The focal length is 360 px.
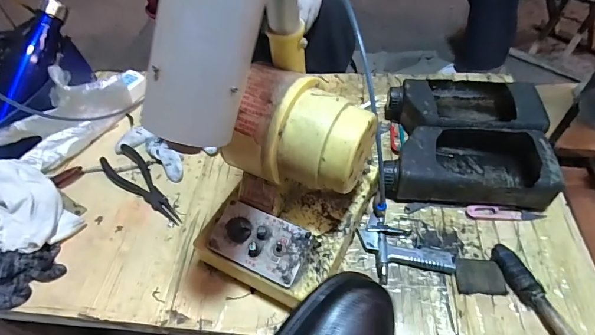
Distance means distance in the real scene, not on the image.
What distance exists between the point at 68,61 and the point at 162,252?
44.1 cm

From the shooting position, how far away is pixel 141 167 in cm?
59.0

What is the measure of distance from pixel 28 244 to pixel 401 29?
1750 mm

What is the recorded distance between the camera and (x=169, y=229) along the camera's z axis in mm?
518

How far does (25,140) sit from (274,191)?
1.442ft

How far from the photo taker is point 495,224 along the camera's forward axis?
486mm

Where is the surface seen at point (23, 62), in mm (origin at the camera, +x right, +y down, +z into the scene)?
(-449, -172, 583)

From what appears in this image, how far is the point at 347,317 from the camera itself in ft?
0.87

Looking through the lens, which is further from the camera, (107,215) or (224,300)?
(107,215)

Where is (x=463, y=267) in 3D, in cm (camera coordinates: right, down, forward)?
(20.6, 12.4, 44.0)

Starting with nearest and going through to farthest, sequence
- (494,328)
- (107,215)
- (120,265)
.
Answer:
(494,328) → (120,265) → (107,215)

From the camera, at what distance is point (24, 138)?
22.14 inches

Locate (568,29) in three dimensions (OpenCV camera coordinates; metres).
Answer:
(1.255, -0.642, 1.648)

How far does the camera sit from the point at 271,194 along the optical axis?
17.06 inches

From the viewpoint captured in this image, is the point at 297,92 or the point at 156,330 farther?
the point at 156,330

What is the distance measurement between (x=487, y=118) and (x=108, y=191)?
24.91 inches

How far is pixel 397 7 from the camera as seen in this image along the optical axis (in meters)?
1.83

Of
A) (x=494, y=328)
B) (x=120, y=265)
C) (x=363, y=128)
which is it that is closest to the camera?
(x=363, y=128)

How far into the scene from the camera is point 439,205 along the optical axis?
1.668 ft

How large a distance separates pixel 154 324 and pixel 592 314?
1.678 feet

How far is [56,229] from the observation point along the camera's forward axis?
1.675 feet

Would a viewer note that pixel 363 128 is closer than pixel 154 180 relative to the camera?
Yes

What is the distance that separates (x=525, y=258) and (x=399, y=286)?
0.17 meters
